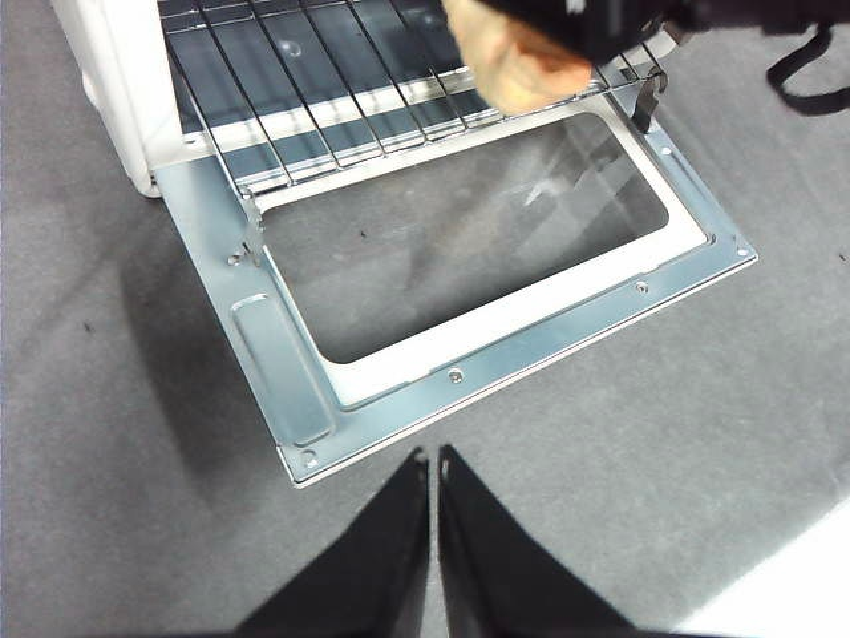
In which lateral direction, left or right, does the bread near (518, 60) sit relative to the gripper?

right

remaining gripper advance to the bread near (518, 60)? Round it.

~17 cm

